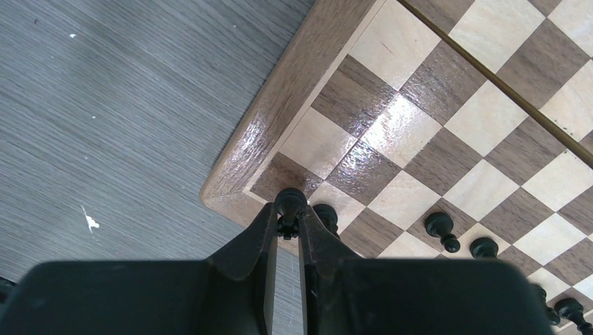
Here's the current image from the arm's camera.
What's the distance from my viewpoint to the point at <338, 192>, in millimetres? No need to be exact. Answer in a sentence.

The estimated depth of the point at <338, 192> from the camera is 172 mm.

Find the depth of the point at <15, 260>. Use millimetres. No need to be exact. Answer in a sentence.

The point at <15, 260> is at a depth of 238 mm.

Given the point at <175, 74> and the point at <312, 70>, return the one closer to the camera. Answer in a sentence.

Looking at the point at <175, 74> and the point at <312, 70>, what sits nearer the lens is the point at <312, 70>.

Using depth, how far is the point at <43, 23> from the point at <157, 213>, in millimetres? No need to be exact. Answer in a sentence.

The distance separating the point at <43, 23> and the point at <157, 213> is roughly 128 mm.

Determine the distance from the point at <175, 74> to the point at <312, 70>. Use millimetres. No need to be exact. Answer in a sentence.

The point at <312, 70> lies at a distance from the point at <175, 74> of about 81 mm.

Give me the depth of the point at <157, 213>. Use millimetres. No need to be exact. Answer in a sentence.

From where the picture was taken, the point at <157, 213> is about 214 mm away.

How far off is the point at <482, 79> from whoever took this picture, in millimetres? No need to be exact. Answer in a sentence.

The point at <482, 79> is at a depth of 141 mm.

